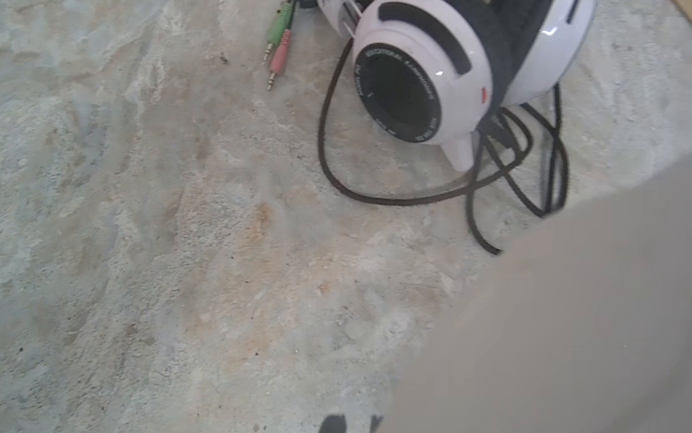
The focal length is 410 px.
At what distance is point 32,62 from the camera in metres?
0.292

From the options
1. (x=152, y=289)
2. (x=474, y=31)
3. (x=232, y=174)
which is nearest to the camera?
(x=474, y=31)

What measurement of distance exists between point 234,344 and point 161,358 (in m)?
0.043

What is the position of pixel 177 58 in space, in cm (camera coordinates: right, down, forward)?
(-12.5, -10.9, 30.3)

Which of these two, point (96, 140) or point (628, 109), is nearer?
point (96, 140)

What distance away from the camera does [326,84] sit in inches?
12.26

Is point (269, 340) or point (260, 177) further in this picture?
point (260, 177)

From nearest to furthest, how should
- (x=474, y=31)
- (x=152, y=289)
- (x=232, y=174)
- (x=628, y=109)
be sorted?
(x=474, y=31) → (x=152, y=289) → (x=232, y=174) → (x=628, y=109)

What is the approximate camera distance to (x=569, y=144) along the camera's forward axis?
320 millimetres

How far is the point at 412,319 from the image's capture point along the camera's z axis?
0.278 metres

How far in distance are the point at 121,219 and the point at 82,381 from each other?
0.303ft

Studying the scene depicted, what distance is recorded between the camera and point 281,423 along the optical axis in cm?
25.7

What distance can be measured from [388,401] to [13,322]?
0.232m

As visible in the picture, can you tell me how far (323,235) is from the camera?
0.935 feet

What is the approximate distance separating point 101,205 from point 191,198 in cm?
5.6

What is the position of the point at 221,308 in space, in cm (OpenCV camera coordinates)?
(-7.9, 5.4, 26.8)

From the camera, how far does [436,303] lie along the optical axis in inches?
11.11

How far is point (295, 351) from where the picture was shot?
0.267 m

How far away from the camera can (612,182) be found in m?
0.317

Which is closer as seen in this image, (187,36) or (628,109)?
(187,36)

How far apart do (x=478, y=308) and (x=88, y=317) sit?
0.895 feet

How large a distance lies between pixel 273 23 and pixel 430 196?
6.89 inches

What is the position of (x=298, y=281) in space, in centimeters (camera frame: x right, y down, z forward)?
(-3.2, 4.0, 27.6)
